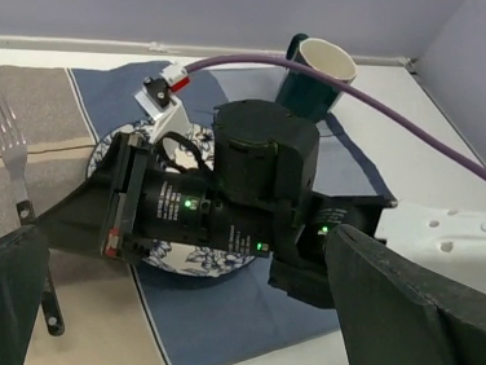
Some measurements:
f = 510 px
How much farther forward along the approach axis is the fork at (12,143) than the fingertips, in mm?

286 mm

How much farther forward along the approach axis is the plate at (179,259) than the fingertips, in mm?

176 mm

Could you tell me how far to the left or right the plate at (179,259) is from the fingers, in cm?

left 2.1 cm

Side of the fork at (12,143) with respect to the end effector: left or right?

left

